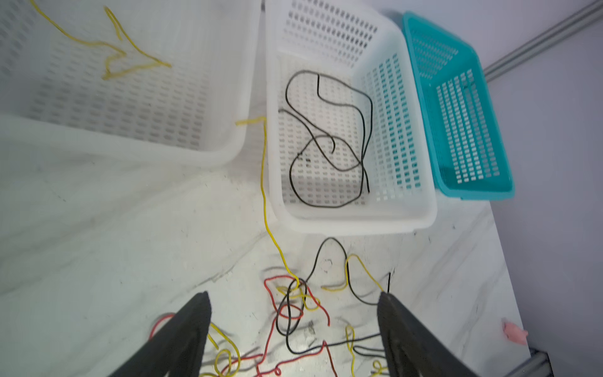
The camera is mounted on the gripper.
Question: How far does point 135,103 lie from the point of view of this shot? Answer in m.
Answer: Somewhere near 0.271 m.

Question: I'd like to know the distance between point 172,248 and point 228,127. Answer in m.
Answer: Somewhere around 0.157 m.

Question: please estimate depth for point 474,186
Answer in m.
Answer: 0.492 m from the camera.

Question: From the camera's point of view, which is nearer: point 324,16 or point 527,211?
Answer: Closer: point 324,16

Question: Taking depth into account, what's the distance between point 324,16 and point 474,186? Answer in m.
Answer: About 0.473 m, straight-line.

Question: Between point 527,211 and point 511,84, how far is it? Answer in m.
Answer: Roughly 0.340 m.

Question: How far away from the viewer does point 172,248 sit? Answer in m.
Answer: Approximately 0.261 m.

